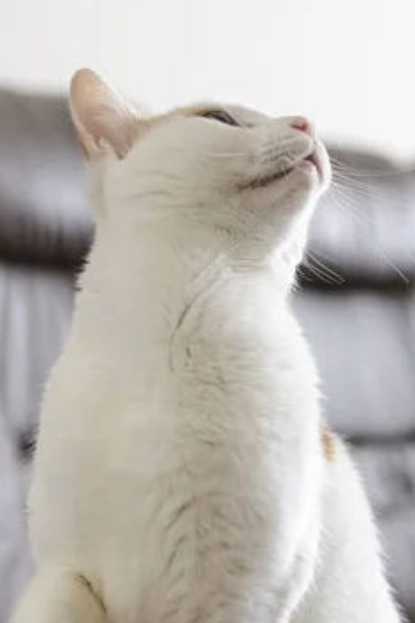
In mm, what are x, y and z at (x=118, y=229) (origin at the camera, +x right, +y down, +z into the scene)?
(-66, -61, 828)

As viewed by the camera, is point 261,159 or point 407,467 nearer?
point 261,159

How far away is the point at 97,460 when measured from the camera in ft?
2.30

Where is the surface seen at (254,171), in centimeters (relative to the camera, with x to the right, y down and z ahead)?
(3, -10, 80)

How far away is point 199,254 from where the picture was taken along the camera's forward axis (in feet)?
2.62

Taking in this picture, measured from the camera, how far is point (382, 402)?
1815 millimetres

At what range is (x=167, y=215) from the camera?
0.81 metres

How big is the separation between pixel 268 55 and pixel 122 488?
60.2 inches

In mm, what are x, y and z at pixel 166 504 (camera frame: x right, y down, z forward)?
(-26, 120, 684)

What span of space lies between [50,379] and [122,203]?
14cm

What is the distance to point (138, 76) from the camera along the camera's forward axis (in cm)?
188

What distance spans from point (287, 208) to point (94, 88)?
20 centimetres

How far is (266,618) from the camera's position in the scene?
668 mm

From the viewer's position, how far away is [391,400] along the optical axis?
183 cm

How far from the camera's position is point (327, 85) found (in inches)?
86.7

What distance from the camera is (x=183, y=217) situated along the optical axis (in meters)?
0.81

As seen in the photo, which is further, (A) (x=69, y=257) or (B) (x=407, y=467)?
(B) (x=407, y=467)

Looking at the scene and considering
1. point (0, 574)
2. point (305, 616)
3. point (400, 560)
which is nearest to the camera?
point (305, 616)

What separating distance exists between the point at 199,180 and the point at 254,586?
300 mm

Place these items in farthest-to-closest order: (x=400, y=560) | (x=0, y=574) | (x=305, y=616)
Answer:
(x=400, y=560) → (x=0, y=574) → (x=305, y=616)

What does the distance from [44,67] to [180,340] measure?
1.11m

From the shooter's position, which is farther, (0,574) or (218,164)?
(0,574)

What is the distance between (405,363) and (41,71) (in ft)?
2.51
